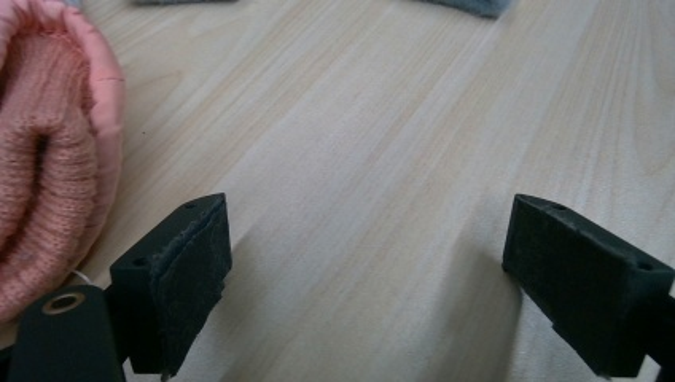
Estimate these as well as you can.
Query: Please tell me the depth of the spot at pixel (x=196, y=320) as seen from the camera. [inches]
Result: About 2.9 inches from the camera.
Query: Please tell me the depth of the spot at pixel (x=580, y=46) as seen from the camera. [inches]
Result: About 5.9 inches from the camera.
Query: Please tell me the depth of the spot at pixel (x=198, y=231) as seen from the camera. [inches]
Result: About 2.9 inches from the camera.
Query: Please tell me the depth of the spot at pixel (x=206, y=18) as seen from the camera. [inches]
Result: About 6.2 inches from the camera.
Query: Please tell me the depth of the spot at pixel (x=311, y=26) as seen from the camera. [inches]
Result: About 6.1 inches from the camera.
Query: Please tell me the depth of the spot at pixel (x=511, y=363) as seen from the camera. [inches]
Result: About 3.7 inches from the camera.
